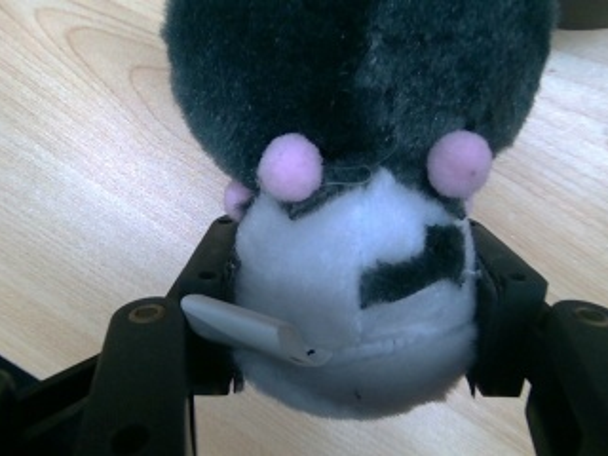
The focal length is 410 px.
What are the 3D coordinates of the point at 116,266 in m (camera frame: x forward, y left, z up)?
(0.178, 0.080, -0.017)

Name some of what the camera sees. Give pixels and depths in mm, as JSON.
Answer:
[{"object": "black-and-white plush toy", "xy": [361, 236], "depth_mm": 67}]

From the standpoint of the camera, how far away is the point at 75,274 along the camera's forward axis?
18.0cm

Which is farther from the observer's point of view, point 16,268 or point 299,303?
point 16,268

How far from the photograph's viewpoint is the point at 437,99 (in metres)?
0.063

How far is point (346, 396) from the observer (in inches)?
2.80

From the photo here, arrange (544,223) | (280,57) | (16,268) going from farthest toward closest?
(16,268) > (544,223) > (280,57)

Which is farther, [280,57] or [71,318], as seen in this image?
[71,318]

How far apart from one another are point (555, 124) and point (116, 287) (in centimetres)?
19.1

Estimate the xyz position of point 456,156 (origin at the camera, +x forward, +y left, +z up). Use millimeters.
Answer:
(63, -23, 11)

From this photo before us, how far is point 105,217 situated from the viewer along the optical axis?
176 millimetres

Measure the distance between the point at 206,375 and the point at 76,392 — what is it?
0.068 feet

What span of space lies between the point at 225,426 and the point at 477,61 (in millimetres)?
177

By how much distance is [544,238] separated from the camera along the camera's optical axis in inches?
6.42

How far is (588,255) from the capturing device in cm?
16.2

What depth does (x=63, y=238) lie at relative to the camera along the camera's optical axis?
179 mm

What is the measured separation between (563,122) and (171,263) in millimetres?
167

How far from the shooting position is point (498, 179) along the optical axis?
0.162 meters
